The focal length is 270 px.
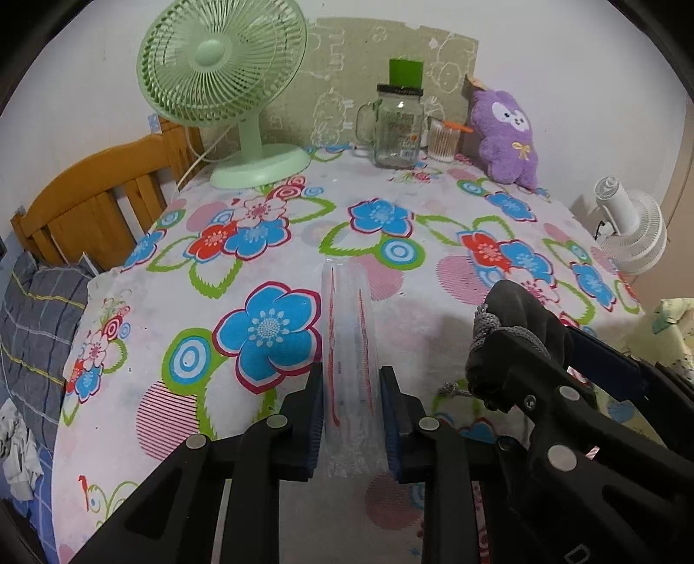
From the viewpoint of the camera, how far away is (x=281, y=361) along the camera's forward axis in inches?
6.78

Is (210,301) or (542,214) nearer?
(210,301)

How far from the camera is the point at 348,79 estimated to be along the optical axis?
1.205 feet

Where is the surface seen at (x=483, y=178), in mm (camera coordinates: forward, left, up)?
(392, -237, 219)

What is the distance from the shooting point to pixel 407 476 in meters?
0.063

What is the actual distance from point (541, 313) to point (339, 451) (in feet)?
0.359

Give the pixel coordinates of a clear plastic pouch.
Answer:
(349,348)

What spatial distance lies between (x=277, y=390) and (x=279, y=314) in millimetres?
61

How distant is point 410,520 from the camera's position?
0.350ft

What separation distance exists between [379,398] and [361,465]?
0.096 ft

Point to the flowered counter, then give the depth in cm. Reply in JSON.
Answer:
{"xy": [434, 303], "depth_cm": 20.6}

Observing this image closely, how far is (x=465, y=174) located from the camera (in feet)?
1.291

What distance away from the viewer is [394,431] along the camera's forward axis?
0.077 meters

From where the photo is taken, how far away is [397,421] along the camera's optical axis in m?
0.079

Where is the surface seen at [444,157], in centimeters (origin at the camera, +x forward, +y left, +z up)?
(42.9, -17.9, 27.5)

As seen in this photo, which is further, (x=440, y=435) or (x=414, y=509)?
(x=414, y=509)

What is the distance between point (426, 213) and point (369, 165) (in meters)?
0.165

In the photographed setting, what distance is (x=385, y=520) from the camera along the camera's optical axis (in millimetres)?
107

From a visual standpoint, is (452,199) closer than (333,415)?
No
